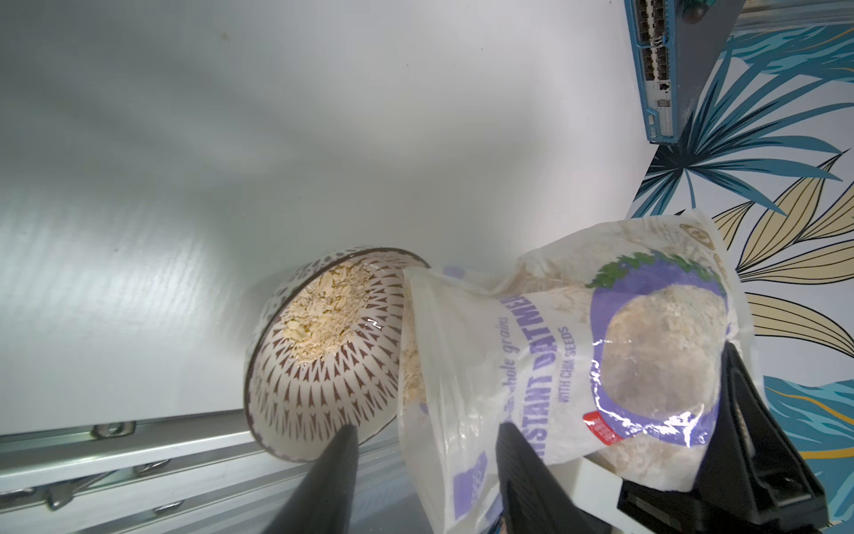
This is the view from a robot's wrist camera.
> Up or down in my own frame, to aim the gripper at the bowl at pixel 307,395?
down
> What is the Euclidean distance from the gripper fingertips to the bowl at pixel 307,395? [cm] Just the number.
10.9
